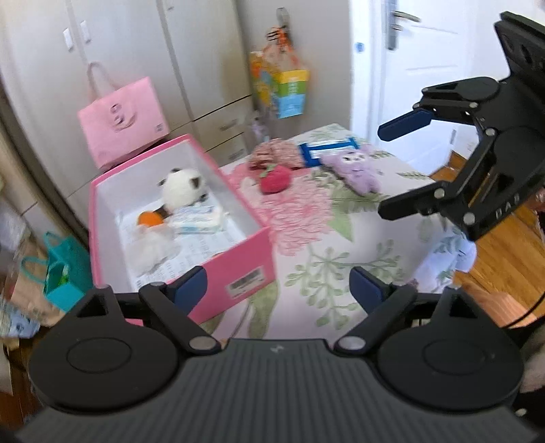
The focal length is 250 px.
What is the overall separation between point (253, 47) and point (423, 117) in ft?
3.62

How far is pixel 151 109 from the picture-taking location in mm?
822

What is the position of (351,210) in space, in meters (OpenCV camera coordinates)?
(0.126, 0.002, 0.410)

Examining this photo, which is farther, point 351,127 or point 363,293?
point 351,127

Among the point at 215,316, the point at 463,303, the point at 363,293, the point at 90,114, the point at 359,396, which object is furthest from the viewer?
the point at 90,114

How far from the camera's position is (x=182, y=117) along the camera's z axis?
41.65 inches

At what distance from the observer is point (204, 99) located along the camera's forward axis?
1.08 m

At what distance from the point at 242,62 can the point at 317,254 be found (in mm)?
1101

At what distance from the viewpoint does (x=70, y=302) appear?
2.399 ft

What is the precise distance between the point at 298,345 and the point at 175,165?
452mm

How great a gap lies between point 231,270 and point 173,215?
0.20 meters

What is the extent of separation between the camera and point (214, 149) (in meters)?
1.27

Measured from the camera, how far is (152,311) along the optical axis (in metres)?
0.07

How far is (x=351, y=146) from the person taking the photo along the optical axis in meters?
0.51

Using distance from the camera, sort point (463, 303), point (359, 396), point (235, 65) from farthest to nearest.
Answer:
point (235, 65)
point (463, 303)
point (359, 396)

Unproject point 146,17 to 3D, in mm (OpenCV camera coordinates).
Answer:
(-506, -756, 687)

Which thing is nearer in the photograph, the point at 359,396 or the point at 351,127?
the point at 359,396

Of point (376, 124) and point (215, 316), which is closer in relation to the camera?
point (215, 316)

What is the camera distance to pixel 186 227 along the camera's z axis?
391 millimetres

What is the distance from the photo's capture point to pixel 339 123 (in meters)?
0.84

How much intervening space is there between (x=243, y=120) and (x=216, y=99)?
0.21m

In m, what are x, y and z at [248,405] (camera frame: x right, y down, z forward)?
(-0.005, 0.038, 0.038)

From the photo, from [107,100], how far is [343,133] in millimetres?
837
